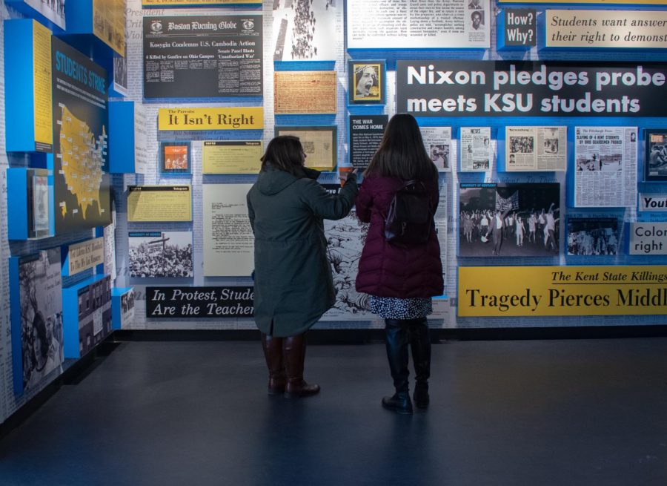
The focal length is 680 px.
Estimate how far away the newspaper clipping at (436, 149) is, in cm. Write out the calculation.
Opposite edges: (440, 126), (440, 172)
True span ≈ 33.5 cm
Span in pixels = 172 - 126 = 46 px
Depth = focal length × true span / span in pixels = 680 × 33.5 / 46 = 495.2 cm
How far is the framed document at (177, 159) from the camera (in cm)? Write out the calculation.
Opposite edges: (159, 156), (190, 156)
True span ≈ 22.6 cm
Span in pixels = 190 - 159 = 31 px
Depth = focal length × true span / span in pixels = 680 × 22.6 / 31 = 495.7 cm
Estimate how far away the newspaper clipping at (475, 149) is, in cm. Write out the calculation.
Opposite edges: (475, 126), (475, 172)
True span ≈ 33.3 cm
Span in pixels = 172 - 126 = 46 px
Depth = focal length × true span / span in pixels = 680 × 33.3 / 46 = 492.3 cm
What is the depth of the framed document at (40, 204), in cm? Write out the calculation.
Opposite edges: (38, 169), (40, 238)
True span ≈ 34.4 cm
Span in pixels = √((40 - 38)² + (238 - 169)²) = 69 px
Depth = focal length × true span / span in pixels = 680 × 34.4 / 69 = 339.0 cm
